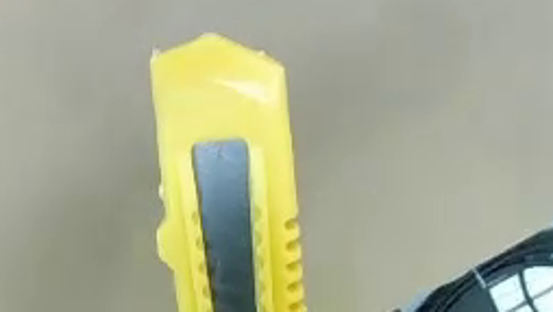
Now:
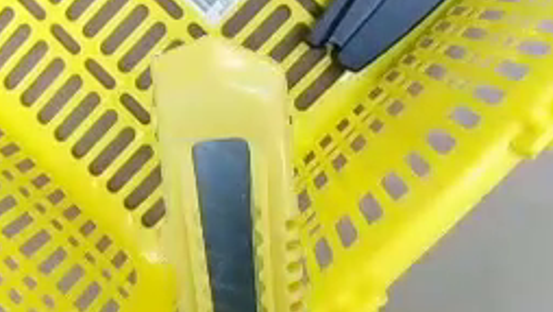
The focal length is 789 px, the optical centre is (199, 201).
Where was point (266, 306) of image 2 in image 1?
moved
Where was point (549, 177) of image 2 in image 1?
out of view
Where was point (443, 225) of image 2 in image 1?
out of view
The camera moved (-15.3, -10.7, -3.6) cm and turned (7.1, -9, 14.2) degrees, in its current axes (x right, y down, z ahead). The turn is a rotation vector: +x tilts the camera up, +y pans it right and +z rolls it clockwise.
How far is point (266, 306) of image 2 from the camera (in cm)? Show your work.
Match in image 1: it moved, so can't triangulate
Depth by eye ≈ 12.8 cm
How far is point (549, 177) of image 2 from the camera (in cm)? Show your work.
Match in image 1: out of view, so can't triangulate
Depth by eye ≈ 42.0 cm
